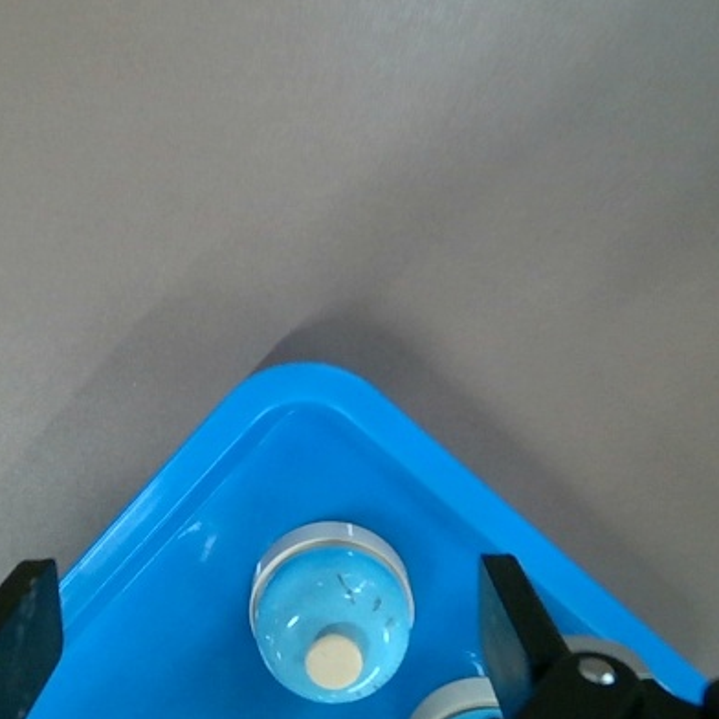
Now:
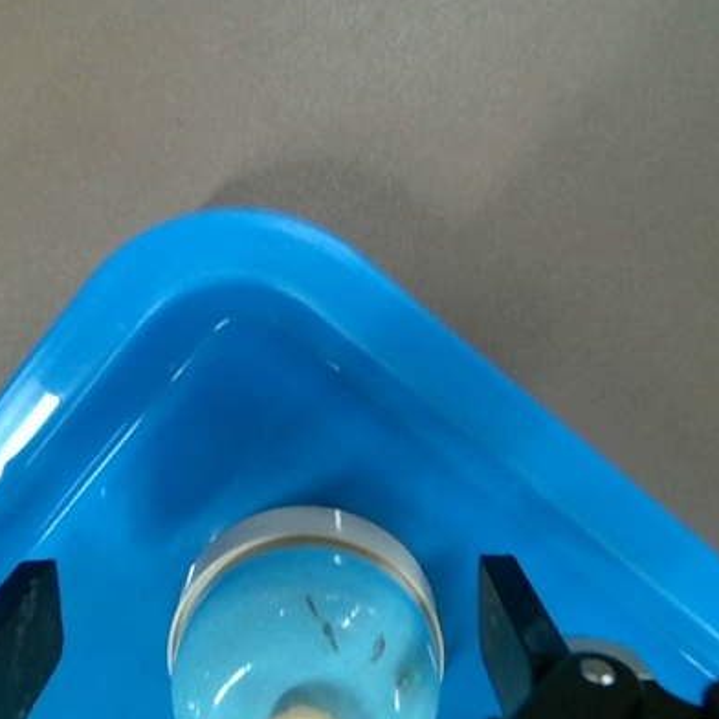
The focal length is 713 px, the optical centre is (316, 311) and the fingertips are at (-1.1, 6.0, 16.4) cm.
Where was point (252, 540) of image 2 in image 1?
[302, 542]
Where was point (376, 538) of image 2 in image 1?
[373, 540]
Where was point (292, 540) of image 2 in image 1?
[325, 542]
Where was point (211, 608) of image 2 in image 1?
[278, 581]
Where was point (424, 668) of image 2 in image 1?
[402, 617]
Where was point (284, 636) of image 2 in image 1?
[322, 596]
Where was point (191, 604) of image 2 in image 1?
[266, 579]
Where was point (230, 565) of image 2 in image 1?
[289, 557]
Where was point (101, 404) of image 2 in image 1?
[218, 467]
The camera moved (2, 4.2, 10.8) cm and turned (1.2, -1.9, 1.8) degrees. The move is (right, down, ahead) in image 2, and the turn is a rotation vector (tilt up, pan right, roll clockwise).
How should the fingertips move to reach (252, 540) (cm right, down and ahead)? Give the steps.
Match in image 1: (302, 542)
Lens distortion: small
Without the rotation = (302, 542) rotated by (-1.2, 1.9, -1.8) degrees = (333, 559)
Shift in x = 333 − 252 = 81 px
Pixels from centre = 333 − 316 = 17 px
Depth = (focal length × move right − pixels from centre × move ahead) ÷ shift = (713 × 2 − 17 × 10.8) ÷ 81 = (1426 − 183.6) ÷ 81 = 1242.4 ÷ 81 = 15.3 cm
Right of the camera = (x − centre x) × depth ÷ focal length = (252 − 316) × 15.3 ÷ 713 = -1.4 cm
Down from the camera = (y − centre y) × depth ÷ focal length = (540 − 311) × 15.3 ÷ 713 = 4.9 cm
Offset = (right, down, depth) − fingertips = (-1.4, 4.9, 15.3) − (-1.1, 6.0, 16.4) = (-0.3, -1.1, -1.1) cm
If I closed now, would that point be between the fingertips? maybe
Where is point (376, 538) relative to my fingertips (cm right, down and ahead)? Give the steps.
Match in image 1: (373, 540)
Lens distortion: small
Without the rotation = (373, 540) rotated by (-1.2, 1.9, -1.8) degrees = (405, 555)
Shift in x = 405 − 376 = 29 px
Pixels from centre = 405 − 316 = 89 px
Depth = (focal length × move right − pixels from centre × move ahead) ÷ shift = (713 × 2 − 89 × 10.8) ÷ 29 = (1426 − 961.2) ÷ 29 = 464.8 ÷ 29 = 16.0 cm
Right of the camera = (x − centre x) × depth ÷ focal length = (376 − 316) × 16.0 ÷ 713 = 1.3 cm
Down from the camera = (y − centre y) × depth ÷ focal length = (538 − 311) × 16.0 ÷ 713 = 5.1 cm
Offset = (right, down, depth) − fingertips = (1.3, 5.1, 16.0) − (-1.1, 6.0, 16.4) = (2.4, -0.9, -0.4) cm
If I closed now, would that point be between the fingertips? maybe
